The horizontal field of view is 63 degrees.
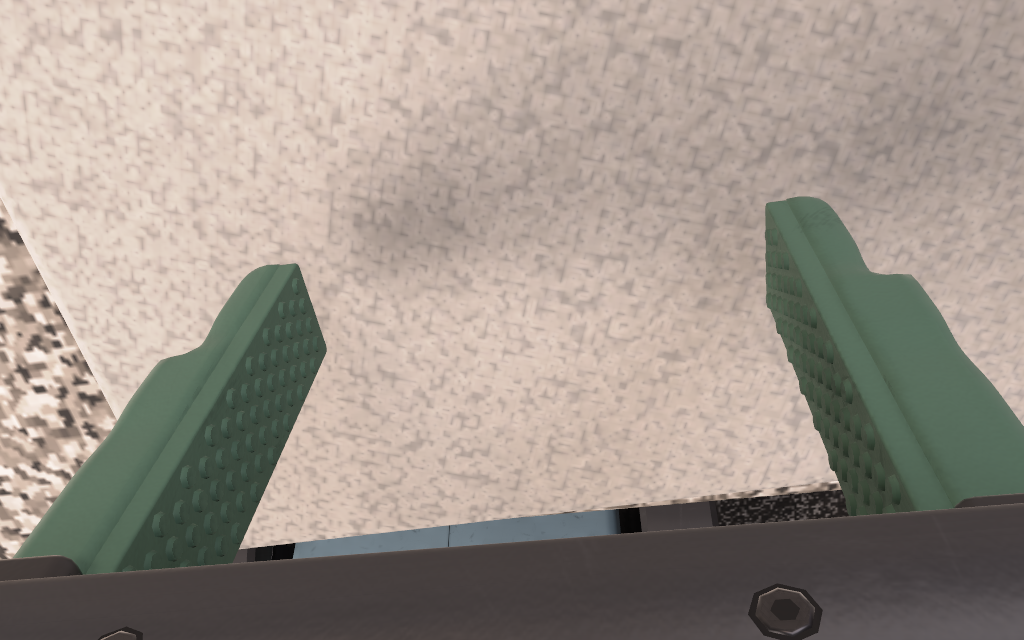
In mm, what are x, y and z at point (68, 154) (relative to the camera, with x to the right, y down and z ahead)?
(-90, -34, 168)

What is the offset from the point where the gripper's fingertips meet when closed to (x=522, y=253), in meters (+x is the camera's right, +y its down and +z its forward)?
(-0.001, -0.007, 0.020)

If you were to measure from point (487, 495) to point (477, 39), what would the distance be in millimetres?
109

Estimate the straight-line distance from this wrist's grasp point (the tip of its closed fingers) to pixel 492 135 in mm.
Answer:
31

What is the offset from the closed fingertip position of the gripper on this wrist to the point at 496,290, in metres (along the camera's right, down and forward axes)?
(-0.007, 0.001, 0.025)

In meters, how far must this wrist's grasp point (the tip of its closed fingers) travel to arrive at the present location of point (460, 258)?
0.026

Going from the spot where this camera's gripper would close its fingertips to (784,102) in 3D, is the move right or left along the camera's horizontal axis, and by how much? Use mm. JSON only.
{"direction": "right", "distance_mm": 47}

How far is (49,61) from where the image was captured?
0.159m

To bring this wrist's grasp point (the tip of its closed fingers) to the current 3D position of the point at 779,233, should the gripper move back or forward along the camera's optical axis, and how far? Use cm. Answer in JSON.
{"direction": "back", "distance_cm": 2.1}

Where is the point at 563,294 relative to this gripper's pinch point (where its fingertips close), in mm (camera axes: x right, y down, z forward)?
(7, 2, 24)

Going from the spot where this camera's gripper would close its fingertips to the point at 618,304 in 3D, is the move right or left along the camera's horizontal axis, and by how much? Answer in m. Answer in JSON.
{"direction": "right", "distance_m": 0.019}

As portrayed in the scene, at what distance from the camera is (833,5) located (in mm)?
146

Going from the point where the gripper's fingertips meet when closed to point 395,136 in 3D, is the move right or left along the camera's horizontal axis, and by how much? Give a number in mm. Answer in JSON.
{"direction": "left", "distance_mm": 26}

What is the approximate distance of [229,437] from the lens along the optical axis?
0.120m

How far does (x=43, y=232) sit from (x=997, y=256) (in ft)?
0.649

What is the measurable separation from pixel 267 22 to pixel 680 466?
0.431 ft

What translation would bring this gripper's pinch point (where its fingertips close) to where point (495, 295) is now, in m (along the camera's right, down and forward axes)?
(-0.007, 0.002, 0.025)

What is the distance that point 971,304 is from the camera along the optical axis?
17.2 cm

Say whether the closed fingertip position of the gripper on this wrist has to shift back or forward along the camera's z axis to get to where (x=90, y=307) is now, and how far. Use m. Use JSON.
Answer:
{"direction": "forward", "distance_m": 0.033}

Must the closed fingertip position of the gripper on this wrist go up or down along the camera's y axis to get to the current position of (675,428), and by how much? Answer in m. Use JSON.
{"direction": "down", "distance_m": 0.032}
